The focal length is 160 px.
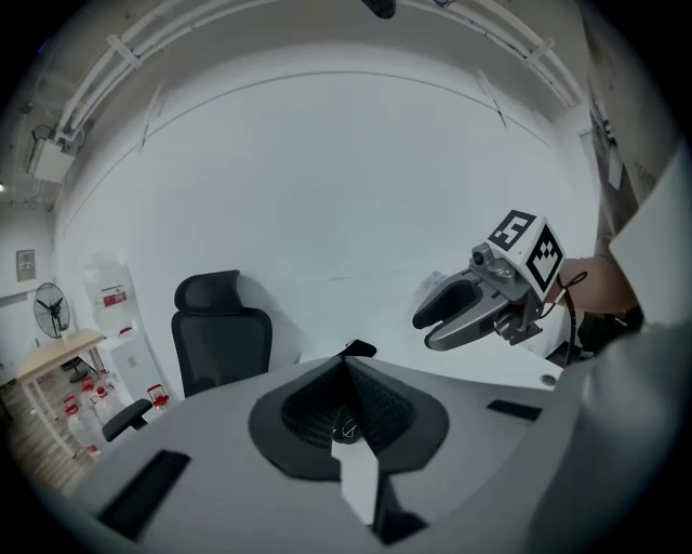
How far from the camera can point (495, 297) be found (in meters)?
0.140

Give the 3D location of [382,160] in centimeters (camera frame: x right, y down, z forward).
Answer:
(15.1, -48.1, 58.3)

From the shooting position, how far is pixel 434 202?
62.1 cm

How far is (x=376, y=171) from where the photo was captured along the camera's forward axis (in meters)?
0.589

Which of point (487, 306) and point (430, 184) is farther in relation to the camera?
point (430, 184)

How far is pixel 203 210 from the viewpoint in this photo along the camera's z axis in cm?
56.1

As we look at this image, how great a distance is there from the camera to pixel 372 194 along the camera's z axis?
0.602 m

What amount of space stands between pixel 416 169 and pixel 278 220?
0.619m

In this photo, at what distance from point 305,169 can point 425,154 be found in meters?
0.531

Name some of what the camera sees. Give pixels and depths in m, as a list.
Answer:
- chair [222,334]: 0.524 m

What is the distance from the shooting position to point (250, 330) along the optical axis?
522mm

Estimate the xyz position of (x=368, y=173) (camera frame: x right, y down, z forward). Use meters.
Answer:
(0.091, -0.416, 0.589)

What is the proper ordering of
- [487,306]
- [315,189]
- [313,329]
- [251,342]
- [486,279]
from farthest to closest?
[313,329]
[315,189]
[251,342]
[486,279]
[487,306]

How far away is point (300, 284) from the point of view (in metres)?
0.638

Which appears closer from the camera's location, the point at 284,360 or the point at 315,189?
the point at 315,189

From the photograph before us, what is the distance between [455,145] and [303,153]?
2.399 feet

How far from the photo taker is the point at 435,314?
212 mm

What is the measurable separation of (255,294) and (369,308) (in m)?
0.480
